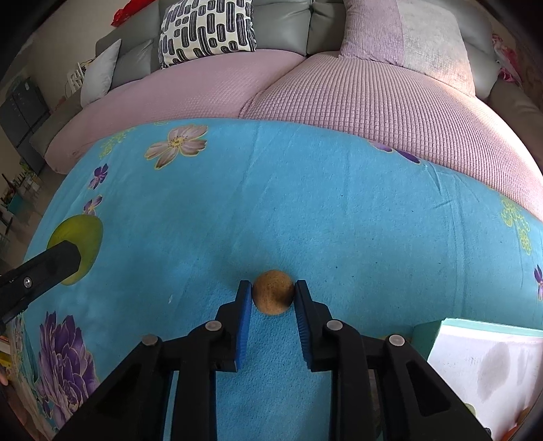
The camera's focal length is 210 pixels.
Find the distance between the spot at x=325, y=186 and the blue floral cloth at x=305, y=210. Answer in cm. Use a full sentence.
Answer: The segment joining the spot at x=325, y=186 and the blue floral cloth at x=305, y=210 has a length of 2.8 centimetres.
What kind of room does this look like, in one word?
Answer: Lounge
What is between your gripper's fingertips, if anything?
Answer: A small, round brown object is between my fingertips.
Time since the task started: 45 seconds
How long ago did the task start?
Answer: 45 seconds ago
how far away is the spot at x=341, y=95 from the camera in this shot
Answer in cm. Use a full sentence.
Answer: Seen from the camera, the spot at x=341, y=95 lies at a depth of 24.3 centimetres.
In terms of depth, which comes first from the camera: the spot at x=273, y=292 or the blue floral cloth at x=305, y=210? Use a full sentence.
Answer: Of the spot at x=273, y=292 and the blue floral cloth at x=305, y=210, the camera is closer to the spot at x=273, y=292.
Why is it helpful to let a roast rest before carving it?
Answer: Resting lets the juices settle back into the meat, so less runs out when it is cut.
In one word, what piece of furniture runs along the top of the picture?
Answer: Sofa
